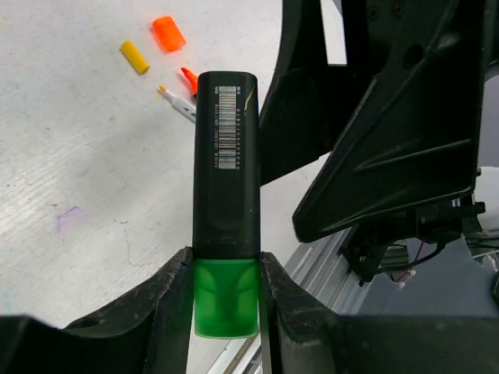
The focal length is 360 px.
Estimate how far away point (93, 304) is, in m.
0.282
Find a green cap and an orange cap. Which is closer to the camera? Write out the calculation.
Green cap: at (225, 283), depth: about 13.7 cm
Orange cap: at (169, 36), depth: about 36.9 cm
Comparison: 13.7 < 36.9
Closer: green cap
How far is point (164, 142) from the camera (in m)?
0.351
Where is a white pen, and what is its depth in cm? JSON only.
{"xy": [179, 104], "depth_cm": 36.5}
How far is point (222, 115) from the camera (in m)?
0.137
